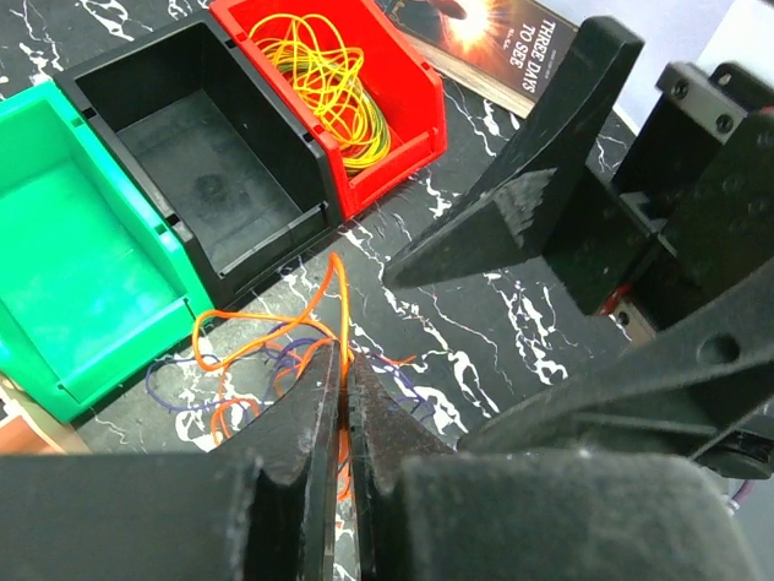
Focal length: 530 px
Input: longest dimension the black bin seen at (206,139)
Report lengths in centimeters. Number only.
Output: 18.3
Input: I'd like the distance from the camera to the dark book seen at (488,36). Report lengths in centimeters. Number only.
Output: 53.3
